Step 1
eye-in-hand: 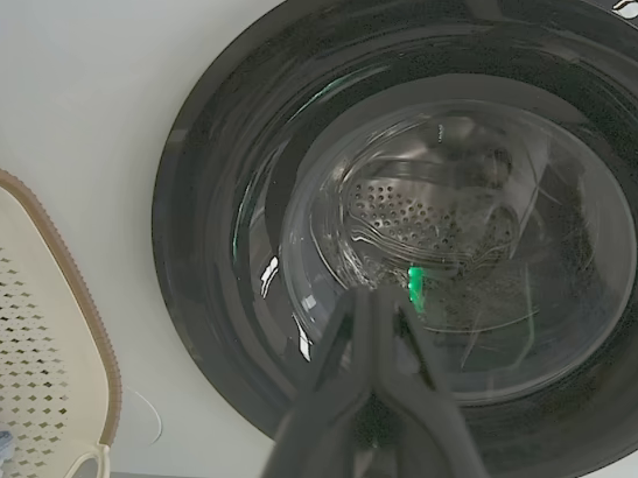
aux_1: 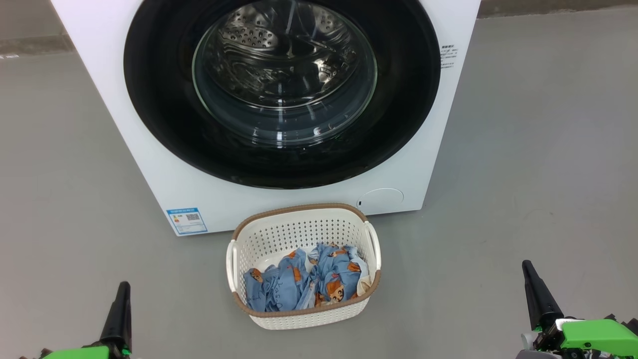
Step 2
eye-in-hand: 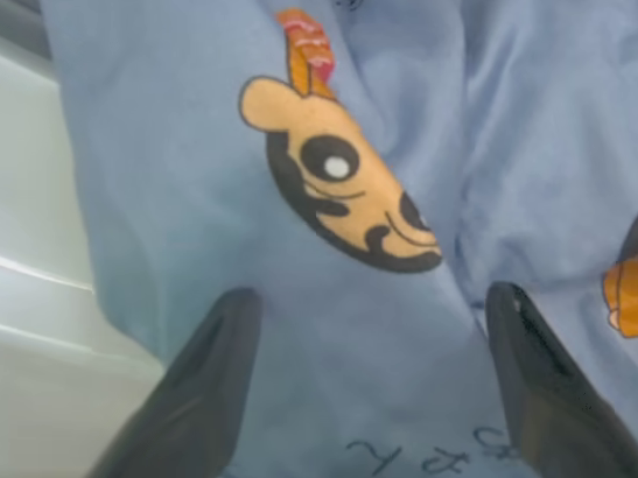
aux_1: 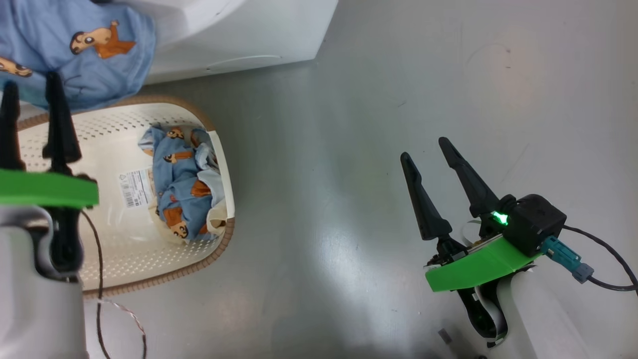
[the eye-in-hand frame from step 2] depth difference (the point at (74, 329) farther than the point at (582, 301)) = 56 mm.
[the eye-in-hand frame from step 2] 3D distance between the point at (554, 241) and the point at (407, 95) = 36 mm.
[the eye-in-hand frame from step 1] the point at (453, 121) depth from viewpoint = 424 mm.
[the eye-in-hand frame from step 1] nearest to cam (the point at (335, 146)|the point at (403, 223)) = The point at (335, 146).
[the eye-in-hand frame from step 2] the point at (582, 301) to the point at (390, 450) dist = 45 mm.
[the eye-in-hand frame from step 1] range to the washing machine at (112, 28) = 410 mm.
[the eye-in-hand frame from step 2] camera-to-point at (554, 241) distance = 97 mm.
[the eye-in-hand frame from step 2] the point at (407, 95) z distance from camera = 97 mm.
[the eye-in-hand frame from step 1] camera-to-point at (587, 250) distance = 462 mm.
